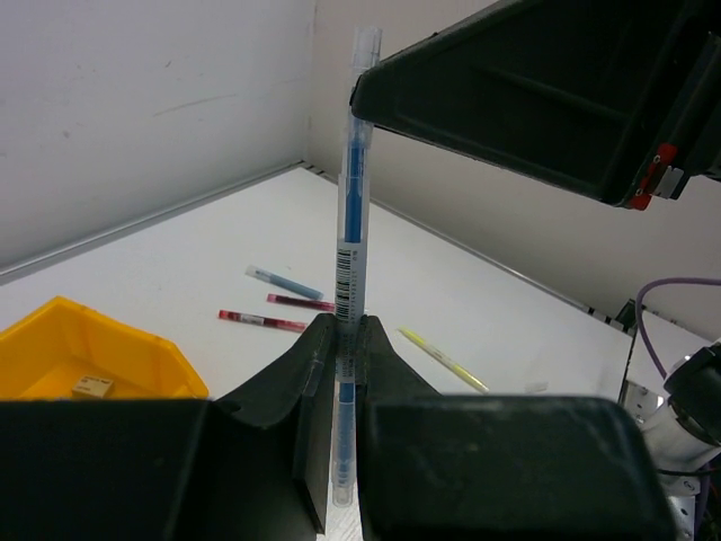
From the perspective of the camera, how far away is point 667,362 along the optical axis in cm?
64.7

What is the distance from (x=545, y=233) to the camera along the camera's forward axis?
790 millimetres

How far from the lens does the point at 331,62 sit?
2.861 feet

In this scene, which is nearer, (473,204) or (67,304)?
(67,304)

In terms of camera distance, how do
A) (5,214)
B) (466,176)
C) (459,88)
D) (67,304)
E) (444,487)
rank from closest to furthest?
1. (444,487)
2. (459,88)
3. (67,304)
4. (5,214)
5. (466,176)

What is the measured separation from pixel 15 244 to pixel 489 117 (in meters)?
0.706

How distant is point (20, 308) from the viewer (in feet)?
1.712

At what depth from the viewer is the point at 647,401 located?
1.891 ft

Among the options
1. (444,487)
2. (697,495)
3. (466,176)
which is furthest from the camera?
(466,176)

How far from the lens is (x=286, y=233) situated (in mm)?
738

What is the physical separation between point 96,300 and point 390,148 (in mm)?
592

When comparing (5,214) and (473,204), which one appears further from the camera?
(473,204)

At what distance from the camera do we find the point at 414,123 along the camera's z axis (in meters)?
0.128

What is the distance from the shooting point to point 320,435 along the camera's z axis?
0.095m

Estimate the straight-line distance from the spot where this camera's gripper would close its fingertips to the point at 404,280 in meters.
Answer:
0.552

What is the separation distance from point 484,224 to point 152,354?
63.2 centimetres

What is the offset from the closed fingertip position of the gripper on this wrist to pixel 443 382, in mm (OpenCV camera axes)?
(105, 116, 399)

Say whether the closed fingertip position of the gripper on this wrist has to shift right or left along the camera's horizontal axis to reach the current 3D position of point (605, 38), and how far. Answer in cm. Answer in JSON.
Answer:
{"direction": "right", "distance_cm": 7.5}

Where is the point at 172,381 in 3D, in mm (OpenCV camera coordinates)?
(-193, 107, 444)

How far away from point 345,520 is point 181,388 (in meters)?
0.200

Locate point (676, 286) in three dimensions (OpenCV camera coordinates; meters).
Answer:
(0.510, 0.018, 0.709)

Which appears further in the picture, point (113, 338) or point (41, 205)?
point (41, 205)

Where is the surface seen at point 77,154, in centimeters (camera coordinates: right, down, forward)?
(-40.6, -17.1, 61.7)

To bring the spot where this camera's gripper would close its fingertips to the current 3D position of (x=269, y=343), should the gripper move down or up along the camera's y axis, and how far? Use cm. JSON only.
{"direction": "down", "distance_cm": 6.7}

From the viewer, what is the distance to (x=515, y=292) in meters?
0.727

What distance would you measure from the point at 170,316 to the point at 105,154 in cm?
28.7
